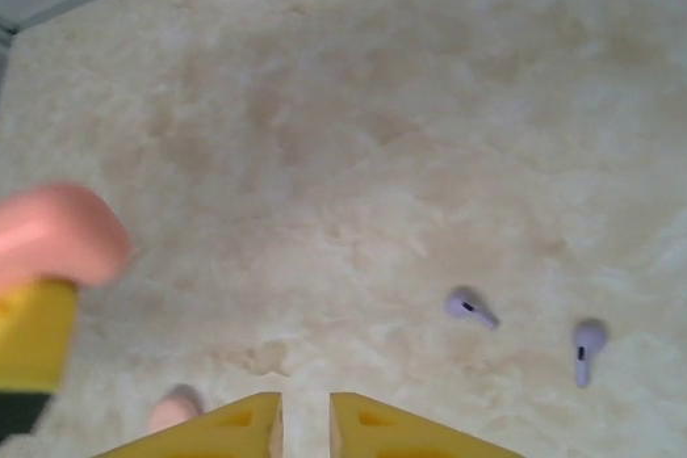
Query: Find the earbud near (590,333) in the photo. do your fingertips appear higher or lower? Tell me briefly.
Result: In the photo, the fingertips appear lower than the earbud near (590,333).
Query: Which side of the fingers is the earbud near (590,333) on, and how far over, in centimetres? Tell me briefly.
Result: For the earbud near (590,333): 15.9 centimetres to the right.
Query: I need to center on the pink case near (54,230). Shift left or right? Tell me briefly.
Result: Left, judging by the image.
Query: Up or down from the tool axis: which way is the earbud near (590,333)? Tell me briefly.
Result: It's down.
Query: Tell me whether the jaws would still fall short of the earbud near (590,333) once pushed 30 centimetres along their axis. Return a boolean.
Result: False
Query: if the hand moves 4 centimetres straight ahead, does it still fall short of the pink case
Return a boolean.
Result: True
